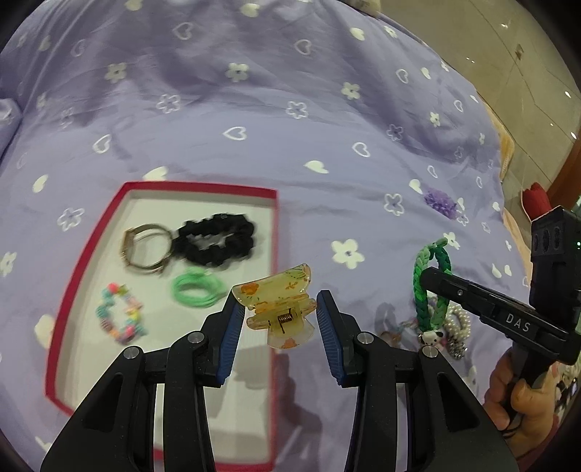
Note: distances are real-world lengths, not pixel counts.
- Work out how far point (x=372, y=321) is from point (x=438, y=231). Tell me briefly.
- The straight-line distance between point (x=372, y=321) and point (x=438, y=231) is 9.6in.
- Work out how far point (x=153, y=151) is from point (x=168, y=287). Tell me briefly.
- The straight-line distance between point (x=153, y=151) and point (x=168, y=287) is 8.7in.
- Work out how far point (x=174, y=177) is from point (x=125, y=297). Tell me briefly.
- The straight-line distance between point (x=174, y=177) and point (x=125, y=297) is 7.0in.
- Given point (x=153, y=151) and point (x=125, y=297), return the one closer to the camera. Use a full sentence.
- Between point (x=153, y=151) and point (x=125, y=297), the one more in the foreground is point (x=125, y=297).
